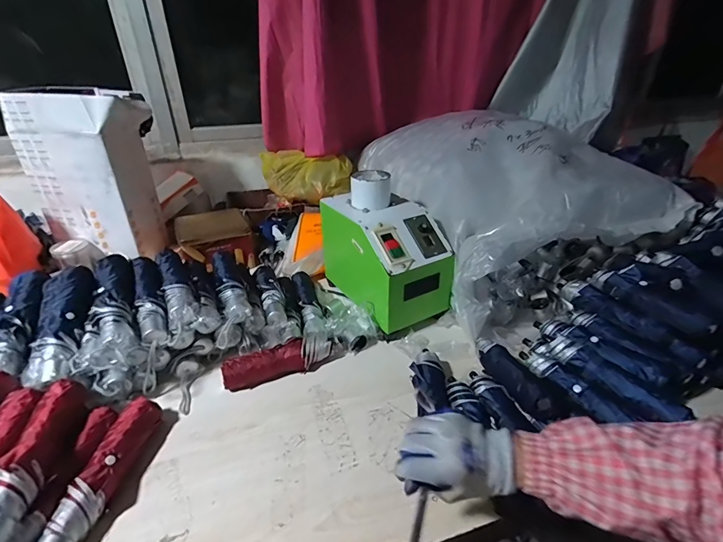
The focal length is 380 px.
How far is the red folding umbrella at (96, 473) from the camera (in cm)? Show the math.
Edge pixels: (149, 399), (57, 541)
Real span ≈ 23.5 cm
Span in pixels = √((149 − 57)² + (541 − 399)²) = 169 px
Depth = focal length × real span / span in pixels = 380 × 23.5 / 169 = 52.8 cm
